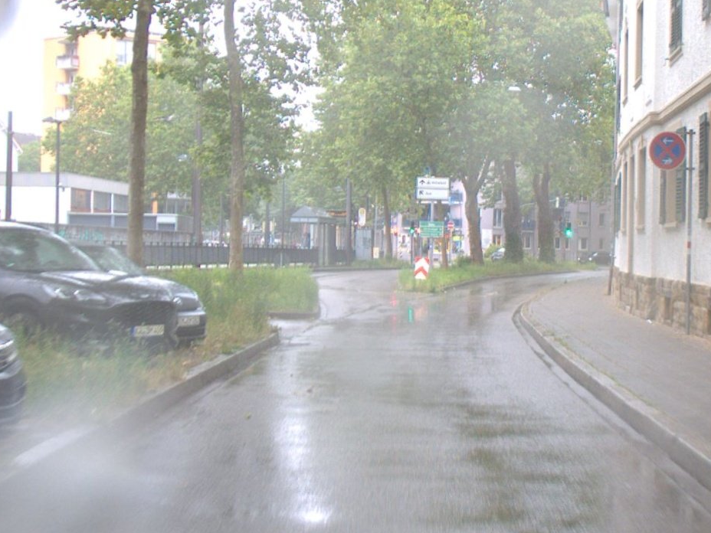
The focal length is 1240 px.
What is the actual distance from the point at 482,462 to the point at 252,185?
23903mm

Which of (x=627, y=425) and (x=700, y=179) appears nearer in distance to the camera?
(x=627, y=425)

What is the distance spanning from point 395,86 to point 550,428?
45777mm

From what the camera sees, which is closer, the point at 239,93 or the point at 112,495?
the point at 112,495

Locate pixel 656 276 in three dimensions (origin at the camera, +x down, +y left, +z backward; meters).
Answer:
(0.19, -5.77, -23.48)

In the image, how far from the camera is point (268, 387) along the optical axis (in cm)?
1221

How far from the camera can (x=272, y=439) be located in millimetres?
9123

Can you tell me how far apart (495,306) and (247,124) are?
22.7 m

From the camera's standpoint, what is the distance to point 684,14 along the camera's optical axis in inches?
830

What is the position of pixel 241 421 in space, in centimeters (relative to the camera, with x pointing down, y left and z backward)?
(116, 89, -981)

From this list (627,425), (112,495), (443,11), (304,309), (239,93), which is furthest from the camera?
(443,11)

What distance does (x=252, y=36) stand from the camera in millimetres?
32964

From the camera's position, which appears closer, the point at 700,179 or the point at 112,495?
the point at 112,495

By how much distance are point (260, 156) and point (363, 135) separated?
2373cm

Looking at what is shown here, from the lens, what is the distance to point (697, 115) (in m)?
19.8

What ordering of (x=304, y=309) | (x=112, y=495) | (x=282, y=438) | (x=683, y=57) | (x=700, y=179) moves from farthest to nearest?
(x=304, y=309)
(x=683, y=57)
(x=700, y=179)
(x=282, y=438)
(x=112, y=495)

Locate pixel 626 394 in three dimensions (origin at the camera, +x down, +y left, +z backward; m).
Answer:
(1.10, -2.43, -10.98)

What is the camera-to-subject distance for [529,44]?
5890cm

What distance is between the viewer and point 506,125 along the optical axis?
55869 millimetres

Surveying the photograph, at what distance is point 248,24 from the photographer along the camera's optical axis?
103ft

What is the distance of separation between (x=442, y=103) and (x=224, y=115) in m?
25.0

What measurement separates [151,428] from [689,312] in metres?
12.2

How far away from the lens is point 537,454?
27.6 ft
